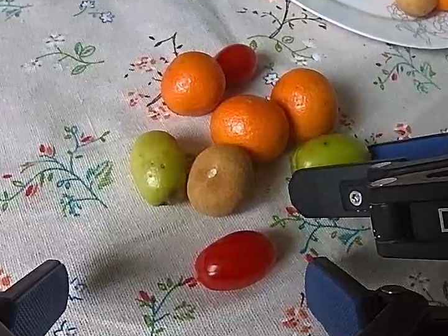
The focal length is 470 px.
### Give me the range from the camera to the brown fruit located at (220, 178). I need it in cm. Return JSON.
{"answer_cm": 17.6}

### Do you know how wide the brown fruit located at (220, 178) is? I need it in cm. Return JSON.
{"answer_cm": 2.6}

